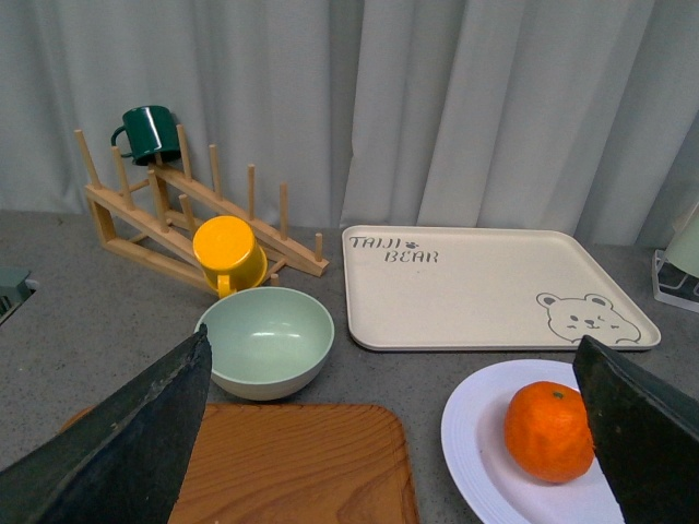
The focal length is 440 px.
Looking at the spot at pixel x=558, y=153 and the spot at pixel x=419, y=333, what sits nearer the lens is the spot at pixel x=419, y=333.
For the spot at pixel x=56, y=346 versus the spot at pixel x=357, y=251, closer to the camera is the spot at pixel x=56, y=346.
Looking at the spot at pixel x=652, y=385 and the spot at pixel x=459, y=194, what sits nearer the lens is the spot at pixel x=652, y=385.
